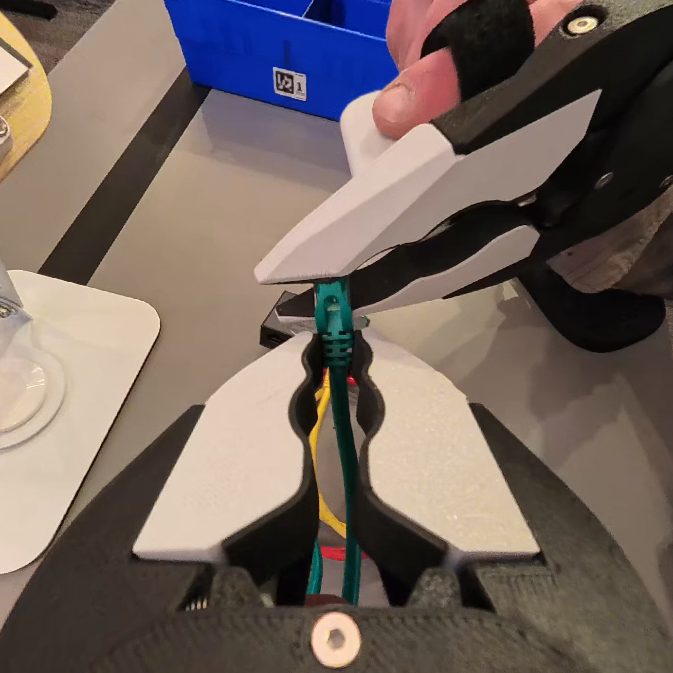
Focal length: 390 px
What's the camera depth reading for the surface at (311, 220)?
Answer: 116 mm.
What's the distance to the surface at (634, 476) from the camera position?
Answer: 326 mm.
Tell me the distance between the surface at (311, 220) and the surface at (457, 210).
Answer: 43 mm.
